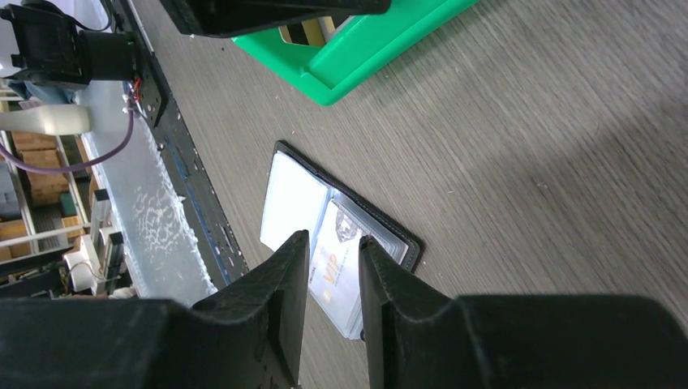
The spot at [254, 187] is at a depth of 35.4 centimeters.
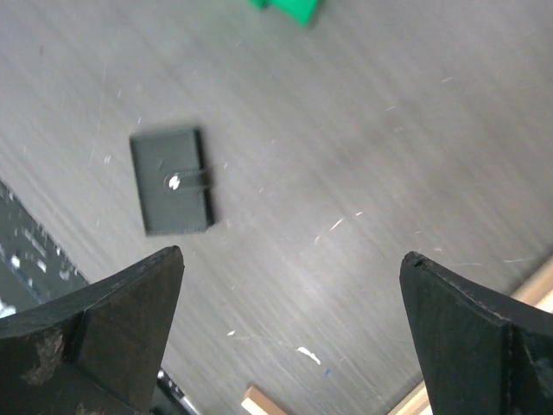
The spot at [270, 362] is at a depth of 41.7 centimeters.
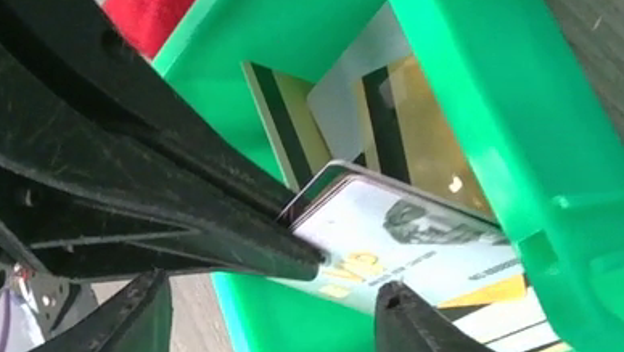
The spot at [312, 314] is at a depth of 24.7 centimeters.
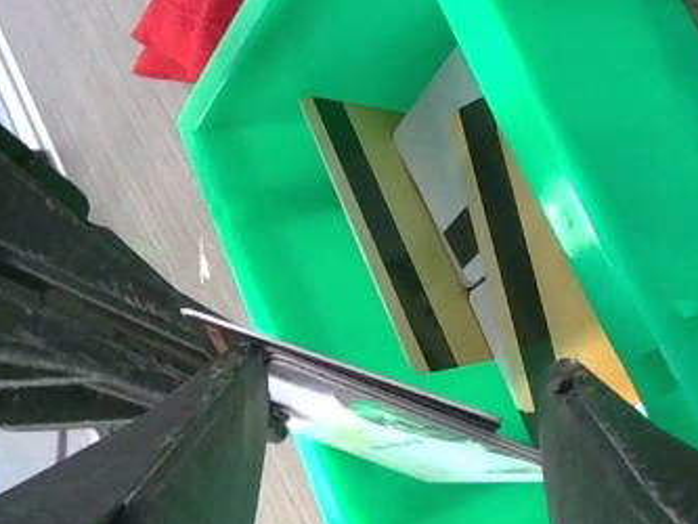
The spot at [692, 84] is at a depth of 18.8 centimeters.
